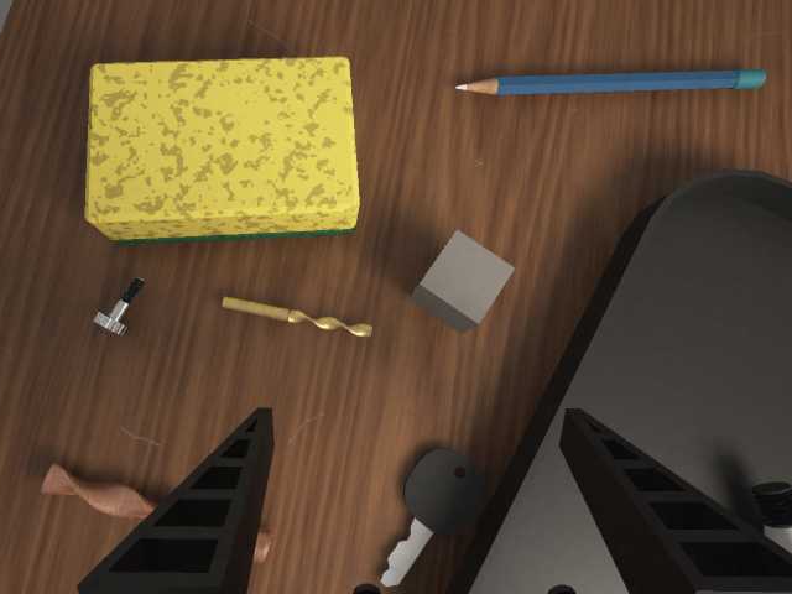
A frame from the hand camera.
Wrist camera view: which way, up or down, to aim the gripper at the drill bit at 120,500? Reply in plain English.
Nudge it down.
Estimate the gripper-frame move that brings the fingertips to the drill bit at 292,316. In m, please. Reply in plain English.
Move 0.043 m to the left, 0.016 m up and 0.045 m forward.
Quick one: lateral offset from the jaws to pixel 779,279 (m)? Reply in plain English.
For pixel 779,279: 0.150 m to the right.
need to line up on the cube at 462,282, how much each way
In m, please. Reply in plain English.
Just 0.018 m to the right and 0.033 m up.
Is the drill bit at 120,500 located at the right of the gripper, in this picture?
Nope
